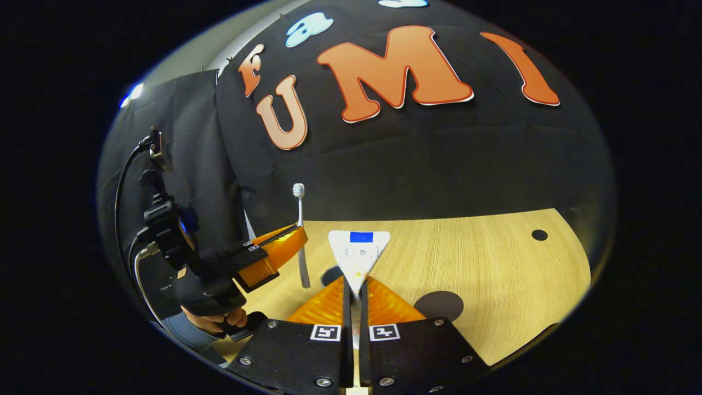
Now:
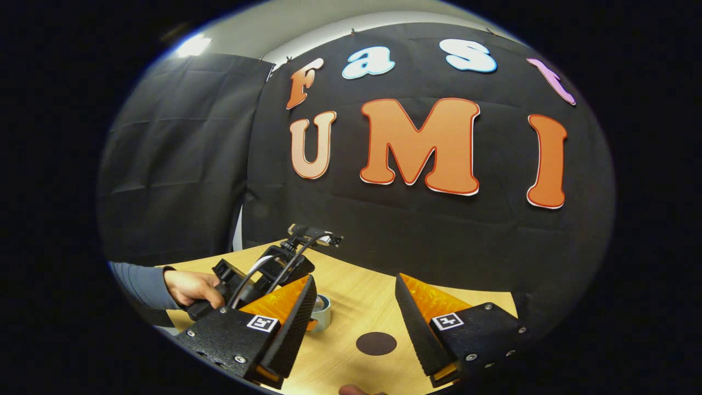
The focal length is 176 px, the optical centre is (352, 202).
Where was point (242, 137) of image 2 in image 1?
[215, 141]
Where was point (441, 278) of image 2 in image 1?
[478, 206]
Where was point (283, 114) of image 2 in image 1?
[245, 103]
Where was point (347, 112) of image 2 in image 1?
[305, 70]
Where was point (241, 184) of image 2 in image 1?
[233, 185]
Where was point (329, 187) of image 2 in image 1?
[318, 147]
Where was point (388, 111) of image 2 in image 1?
[344, 53]
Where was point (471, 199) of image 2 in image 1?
[470, 105]
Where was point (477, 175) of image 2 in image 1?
[465, 80]
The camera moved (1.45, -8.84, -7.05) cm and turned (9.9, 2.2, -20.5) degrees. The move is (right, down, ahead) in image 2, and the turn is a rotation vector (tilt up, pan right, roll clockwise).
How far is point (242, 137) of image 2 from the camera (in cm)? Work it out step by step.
In image 1: (215, 141)
Lens distortion: too large to triangulate
Depth ≈ 85.1 cm
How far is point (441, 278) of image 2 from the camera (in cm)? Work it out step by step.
In image 1: (478, 206)
Lens distortion: too large to triangulate
Depth ≈ 51.5 cm
